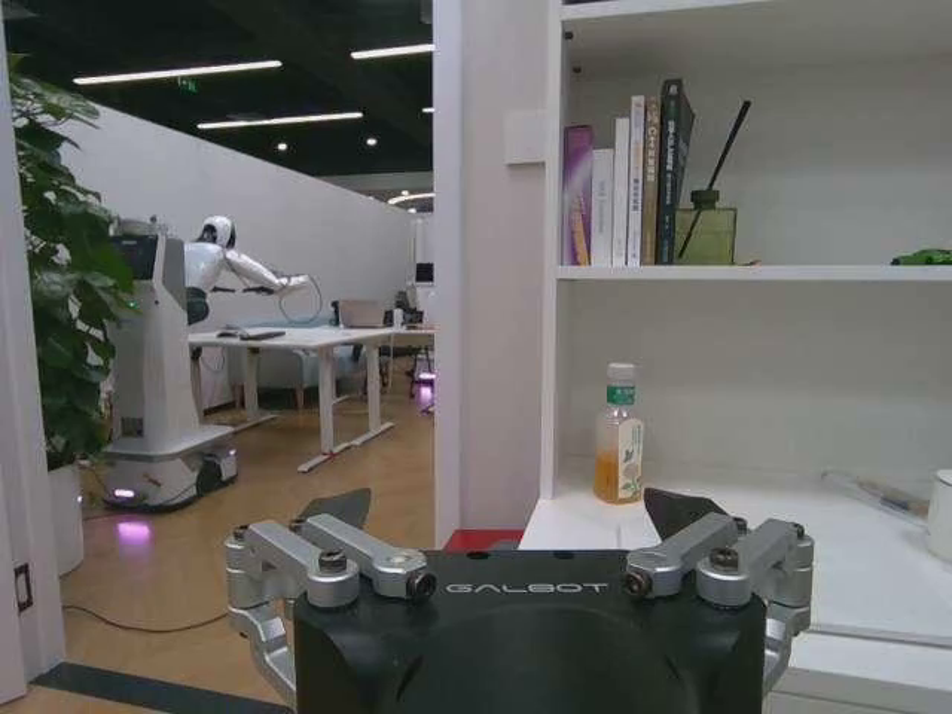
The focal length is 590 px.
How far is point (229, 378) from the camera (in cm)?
468.8
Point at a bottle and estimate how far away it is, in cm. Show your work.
Pixel: (619, 438)
Edge pixels: (616, 503), (624, 364)
Apparent size = sqrt((624 - 616)^2 + (503 - 364)^2) = 139 px
Physical size ≈ 20.6 cm
Distance = focal length * physical size / apparent size = 590 * 20.6 / 139 = 87.4 cm
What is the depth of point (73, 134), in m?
3.508
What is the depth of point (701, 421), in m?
1.042
